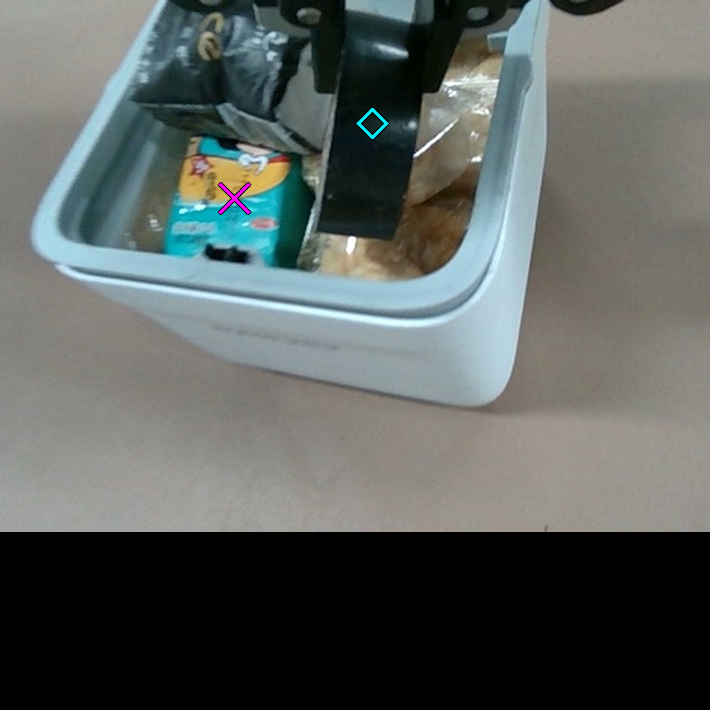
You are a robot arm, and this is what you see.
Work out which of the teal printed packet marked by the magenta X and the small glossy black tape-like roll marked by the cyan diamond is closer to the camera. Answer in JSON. {"estimate": "small glossy black tape-like roll"}
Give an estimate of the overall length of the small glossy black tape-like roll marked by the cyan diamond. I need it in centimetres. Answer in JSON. {"estimate_cm": 5.1}
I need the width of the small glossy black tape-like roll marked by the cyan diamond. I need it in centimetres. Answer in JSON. {"estimate_cm": 1.9}
